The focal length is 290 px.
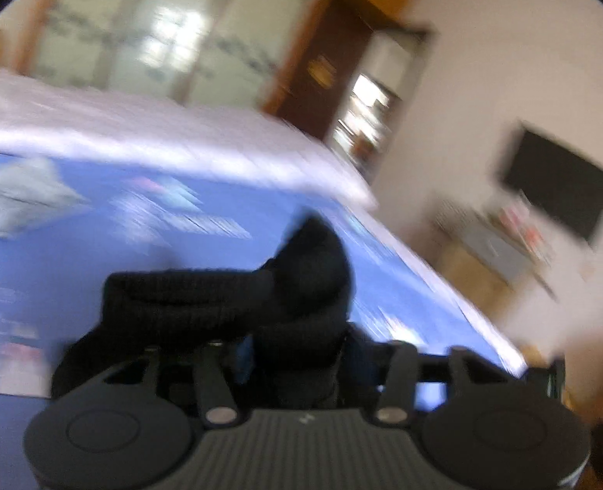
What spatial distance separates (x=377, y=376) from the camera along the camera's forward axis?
9.1cm

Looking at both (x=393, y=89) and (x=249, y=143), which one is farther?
(x=393, y=89)

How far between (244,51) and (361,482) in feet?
7.452

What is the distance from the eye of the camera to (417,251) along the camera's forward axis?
186.3cm

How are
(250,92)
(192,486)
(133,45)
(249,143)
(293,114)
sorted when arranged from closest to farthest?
(192,486)
(249,143)
(133,45)
(250,92)
(293,114)

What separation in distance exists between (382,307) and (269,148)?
742 mm

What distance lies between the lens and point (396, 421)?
5.4 cm

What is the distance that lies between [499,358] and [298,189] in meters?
0.826

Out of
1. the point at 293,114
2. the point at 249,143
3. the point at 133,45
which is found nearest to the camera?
the point at 249,143

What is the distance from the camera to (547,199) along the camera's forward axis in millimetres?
1093

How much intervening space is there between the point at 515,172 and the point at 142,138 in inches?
69.22

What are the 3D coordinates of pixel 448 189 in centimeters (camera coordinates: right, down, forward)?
(95.0, -37.1, 167.2)

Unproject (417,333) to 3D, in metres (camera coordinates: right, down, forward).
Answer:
(0.236, 0.177, 0.531)

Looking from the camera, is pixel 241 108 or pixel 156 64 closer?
pixel 156 64

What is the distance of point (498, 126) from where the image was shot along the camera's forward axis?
4.468ft

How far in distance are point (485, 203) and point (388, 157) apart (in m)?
0.888

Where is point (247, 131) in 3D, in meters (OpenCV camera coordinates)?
(-0.232, -0.488, 1.155)

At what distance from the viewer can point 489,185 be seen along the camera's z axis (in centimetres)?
143.6

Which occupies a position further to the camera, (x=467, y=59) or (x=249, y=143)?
(x=467, y=59)

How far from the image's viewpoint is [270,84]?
6.445ft

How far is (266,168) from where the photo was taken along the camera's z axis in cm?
90.5

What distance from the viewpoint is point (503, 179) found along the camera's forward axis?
133.7 cm

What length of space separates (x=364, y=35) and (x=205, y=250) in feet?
8.640
